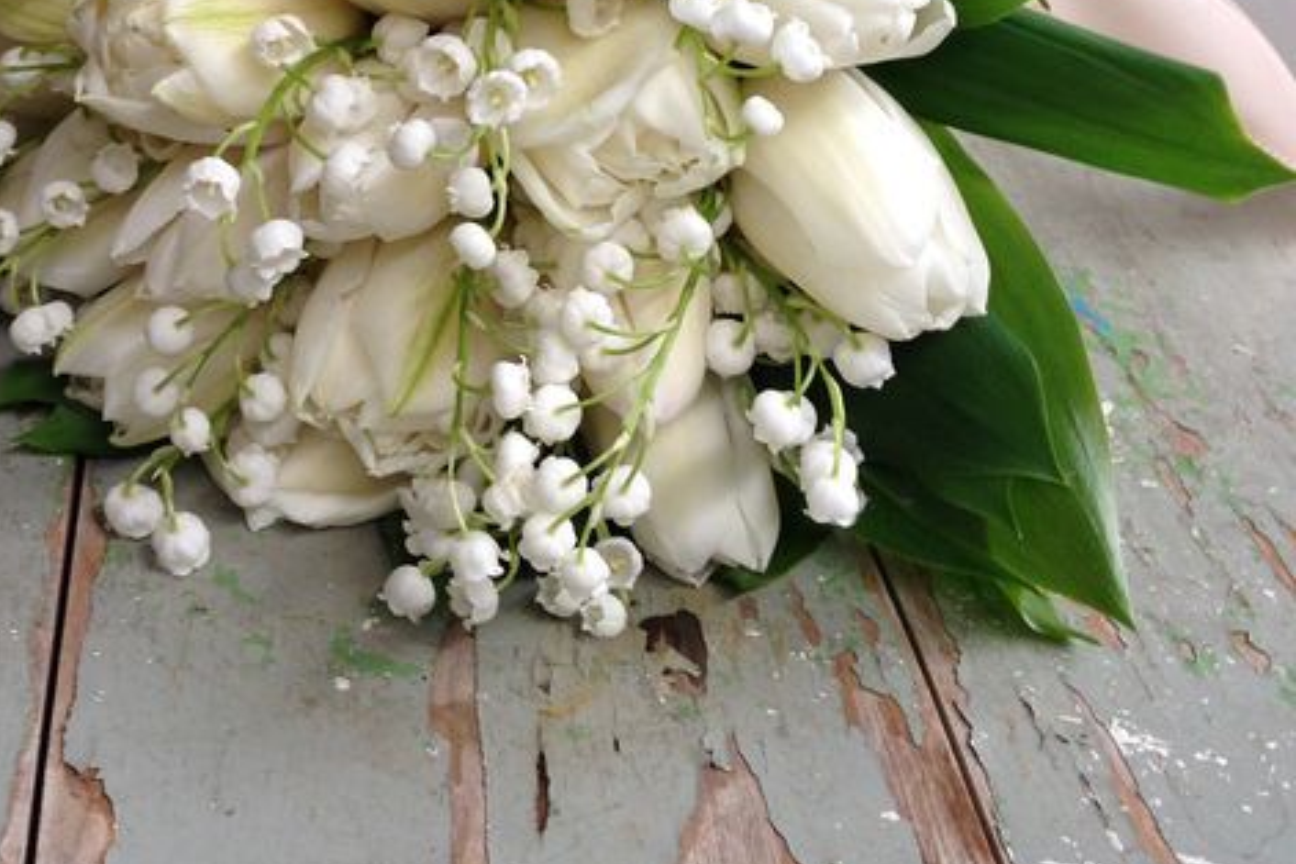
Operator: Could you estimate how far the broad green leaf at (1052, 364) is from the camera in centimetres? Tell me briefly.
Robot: 52.5 centimeters.
